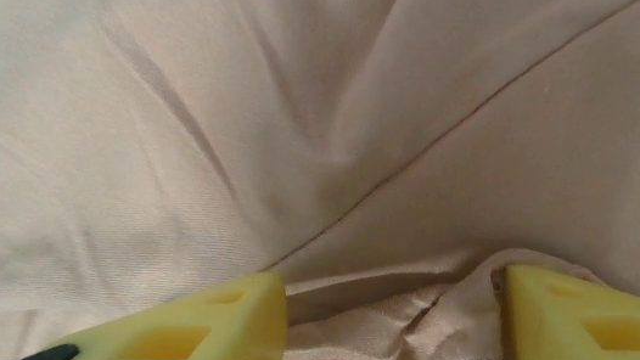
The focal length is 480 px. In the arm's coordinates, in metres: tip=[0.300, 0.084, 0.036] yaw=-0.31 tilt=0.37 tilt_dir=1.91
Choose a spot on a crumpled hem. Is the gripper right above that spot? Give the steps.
Crumpled hem: at (387, 342)
Where the gripper would land: (411, 248)
Offset right in the image ~ -0.004 m
Offset up in the image ~ -0.015 m
Image right, in the arm's axes = (cos(yaw), sin(yaw)) = (cos(-0.31), sin(-0.31)) = (0.952, -0.305)
Image up, in the arm's axes = (-sin(yaw), cos(yaw)) = (0.305, 0.952)
Move = offset right * image right + offset up * image up = -0.004 * (0.952, -0.305) + (-0.015) * (0.305, 0.952) = (-0.008, -0.013) m
Goal = tip + move = (0.300, 0.084) + (-0.008, -0.013) = (0.292, 0.071) m
Length of the move = sqrt((-0.008)**2 + (-0.013)**2) = 0.015 m
Lined up (within 0.02 m)? 0.015 < 0.02, so yes
